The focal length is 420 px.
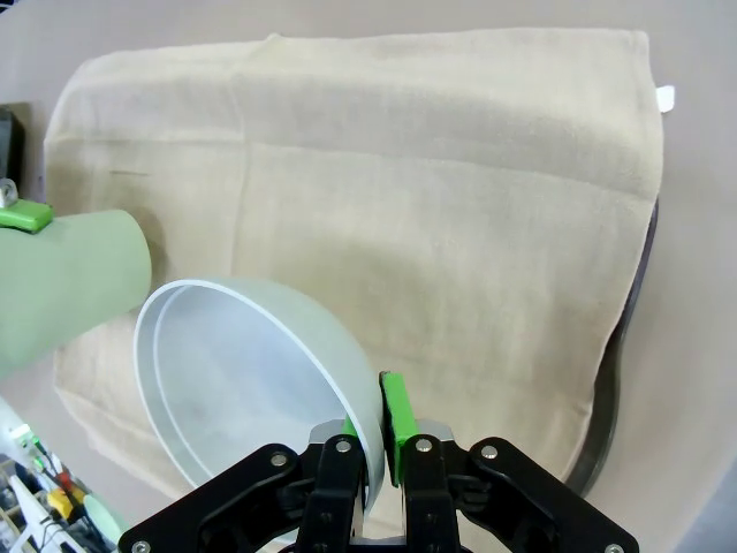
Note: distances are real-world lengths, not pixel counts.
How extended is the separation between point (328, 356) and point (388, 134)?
0.366 ft

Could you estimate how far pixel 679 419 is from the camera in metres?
0.17

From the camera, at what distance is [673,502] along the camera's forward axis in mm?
177

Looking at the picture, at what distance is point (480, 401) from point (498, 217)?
8.9 cm

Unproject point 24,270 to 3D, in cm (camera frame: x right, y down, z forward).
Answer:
(-16.2, -0.7, 14.5)

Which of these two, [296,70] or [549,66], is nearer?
[549,66]

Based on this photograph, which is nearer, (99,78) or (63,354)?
(99,78)

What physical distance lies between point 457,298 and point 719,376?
0.15 metres

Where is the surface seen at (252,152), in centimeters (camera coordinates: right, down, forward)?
(-6.5, -7.1, 21.0)

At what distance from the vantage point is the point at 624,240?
0.15 meters

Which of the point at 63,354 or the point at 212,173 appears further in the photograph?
the point at 63,354

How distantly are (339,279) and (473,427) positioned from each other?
0.10 metres

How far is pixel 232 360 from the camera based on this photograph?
0.17 meters

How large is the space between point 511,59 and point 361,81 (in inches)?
2.79

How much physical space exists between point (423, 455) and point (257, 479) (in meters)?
0.04

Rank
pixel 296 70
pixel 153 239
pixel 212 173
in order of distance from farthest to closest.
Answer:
pixel 153 239
pixel 212 173
pixel 296 70

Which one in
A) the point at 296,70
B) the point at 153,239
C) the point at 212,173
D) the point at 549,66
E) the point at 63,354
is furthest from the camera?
the point at 63,354

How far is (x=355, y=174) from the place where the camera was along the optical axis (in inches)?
7.72

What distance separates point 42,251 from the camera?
15.8 centimetres

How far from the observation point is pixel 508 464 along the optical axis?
0.320ft

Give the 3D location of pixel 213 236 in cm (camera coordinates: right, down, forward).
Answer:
(-9.4, -2.8, 23.2)

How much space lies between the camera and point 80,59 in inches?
10.28

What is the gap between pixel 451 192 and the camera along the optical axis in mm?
182
